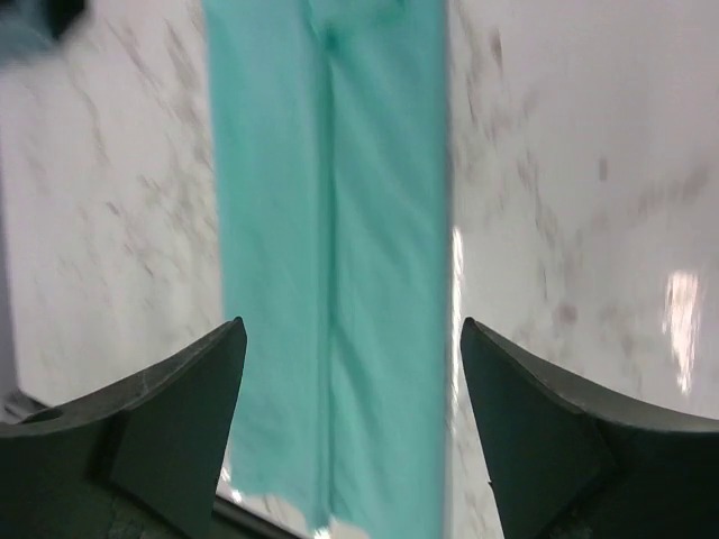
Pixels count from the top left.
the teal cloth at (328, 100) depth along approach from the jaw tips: 199 mm
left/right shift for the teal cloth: left: 16 mm
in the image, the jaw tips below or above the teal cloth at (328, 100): below
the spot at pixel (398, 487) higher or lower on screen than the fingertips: lower
